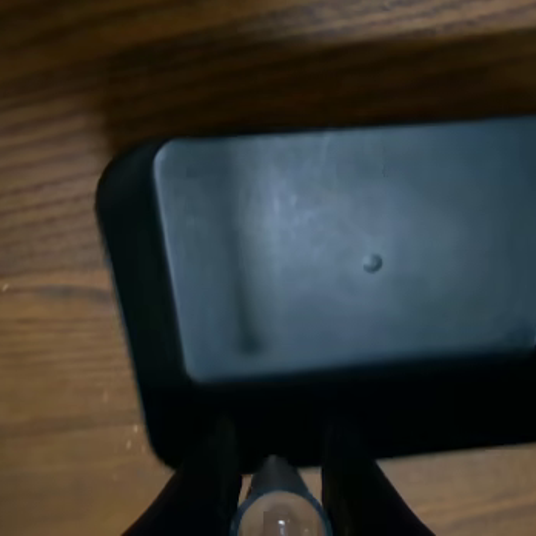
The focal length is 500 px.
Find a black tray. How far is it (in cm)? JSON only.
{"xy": [391, 276], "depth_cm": 20.6}
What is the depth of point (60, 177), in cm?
17.8
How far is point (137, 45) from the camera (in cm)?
16.1
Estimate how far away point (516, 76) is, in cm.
17.7
